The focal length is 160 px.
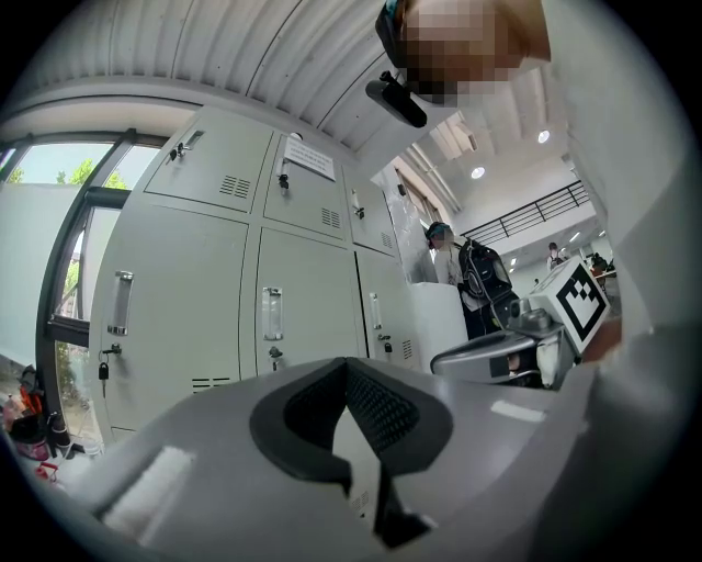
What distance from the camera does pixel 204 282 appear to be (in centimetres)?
24.8

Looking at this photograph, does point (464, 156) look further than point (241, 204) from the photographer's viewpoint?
Yes

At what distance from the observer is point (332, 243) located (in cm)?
48.8

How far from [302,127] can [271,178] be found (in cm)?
135.4

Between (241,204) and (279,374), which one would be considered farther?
(241,204)

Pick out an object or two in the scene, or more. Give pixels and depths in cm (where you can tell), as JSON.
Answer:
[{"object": "backpack", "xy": [468, 274]}, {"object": "open door", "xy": [436, 319], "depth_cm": 67.7}]

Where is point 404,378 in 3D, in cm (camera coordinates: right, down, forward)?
(3.0, 5.4, 8.0)

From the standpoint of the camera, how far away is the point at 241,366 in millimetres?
249

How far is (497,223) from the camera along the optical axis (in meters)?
4.532

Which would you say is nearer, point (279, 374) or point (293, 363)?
point (279, 374)

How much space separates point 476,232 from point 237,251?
282.13 inches

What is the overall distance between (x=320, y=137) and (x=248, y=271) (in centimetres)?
168.4

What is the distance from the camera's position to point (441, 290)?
79.3 centimetres

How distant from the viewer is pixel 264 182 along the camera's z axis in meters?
0.391

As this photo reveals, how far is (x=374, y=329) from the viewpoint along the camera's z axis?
1.592 feet

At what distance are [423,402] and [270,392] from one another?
6.8 centimetres

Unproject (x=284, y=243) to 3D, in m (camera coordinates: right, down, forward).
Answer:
(-0.157, -0.087, 0.383)

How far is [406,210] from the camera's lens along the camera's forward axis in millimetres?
1047
